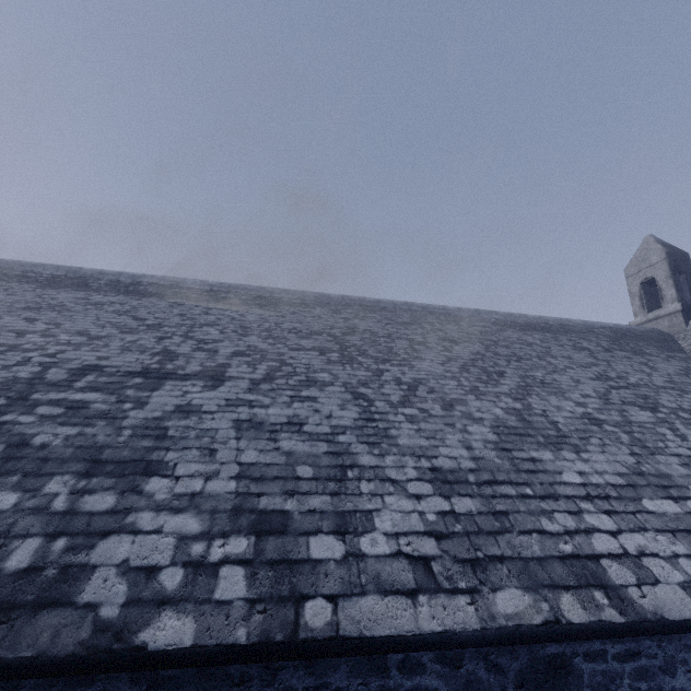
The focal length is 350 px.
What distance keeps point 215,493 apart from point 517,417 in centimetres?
510

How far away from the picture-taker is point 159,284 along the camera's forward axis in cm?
996

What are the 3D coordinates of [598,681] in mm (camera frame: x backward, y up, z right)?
(-3306, -3213, 2417)

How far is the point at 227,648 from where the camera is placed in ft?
8.94

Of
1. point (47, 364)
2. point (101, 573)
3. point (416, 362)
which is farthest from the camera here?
point (416, 362)

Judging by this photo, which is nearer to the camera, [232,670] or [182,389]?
[232,670]

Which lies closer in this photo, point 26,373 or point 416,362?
point 26,373

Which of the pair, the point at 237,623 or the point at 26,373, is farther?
the point at 26,373

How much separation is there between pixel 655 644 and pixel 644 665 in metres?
0.24

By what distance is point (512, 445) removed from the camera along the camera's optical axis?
5.49m

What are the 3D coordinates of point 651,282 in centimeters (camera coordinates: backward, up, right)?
(-1387, 248, 1219)

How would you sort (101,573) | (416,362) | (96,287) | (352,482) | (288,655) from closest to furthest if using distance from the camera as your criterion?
(288,655) → (101,573) → (352,482) → (416,362) → (96,287)

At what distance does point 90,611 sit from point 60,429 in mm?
2533

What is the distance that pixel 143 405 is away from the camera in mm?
5118

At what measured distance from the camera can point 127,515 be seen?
11.7 ft

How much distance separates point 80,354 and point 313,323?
486cm

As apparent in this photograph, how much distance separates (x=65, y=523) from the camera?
3.40 meters

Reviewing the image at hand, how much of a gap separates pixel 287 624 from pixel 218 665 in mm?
559

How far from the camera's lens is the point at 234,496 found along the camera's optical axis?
3.94m

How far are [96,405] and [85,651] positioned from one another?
3232 millimetres

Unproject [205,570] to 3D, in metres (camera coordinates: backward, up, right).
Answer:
(-3.20, -2.06, -1.28)

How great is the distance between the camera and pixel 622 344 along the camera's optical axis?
10713 mm

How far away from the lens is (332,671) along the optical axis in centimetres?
296
